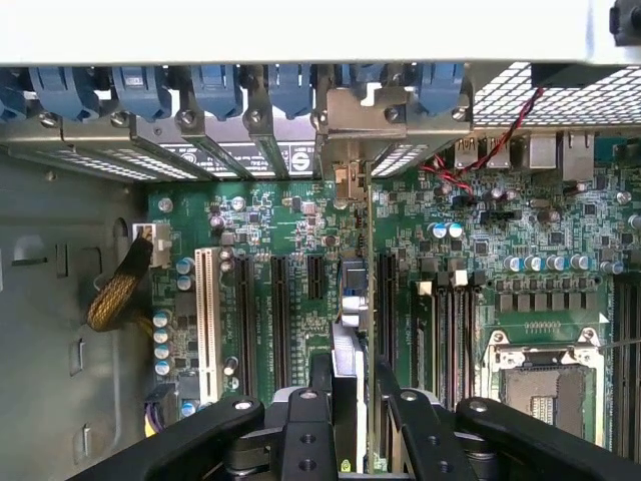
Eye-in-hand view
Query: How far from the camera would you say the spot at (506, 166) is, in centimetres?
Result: roughly 21.4 centimetres
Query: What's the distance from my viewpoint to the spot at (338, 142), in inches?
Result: roughly 4.9 inches
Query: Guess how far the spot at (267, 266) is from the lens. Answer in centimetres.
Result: roughly 23.0 centimetres
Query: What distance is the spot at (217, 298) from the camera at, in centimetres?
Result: roughly 22.7 centimetres
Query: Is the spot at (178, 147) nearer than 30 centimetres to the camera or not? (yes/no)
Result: yes
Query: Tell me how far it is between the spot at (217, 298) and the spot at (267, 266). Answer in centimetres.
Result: roughly 3.4 centimetres
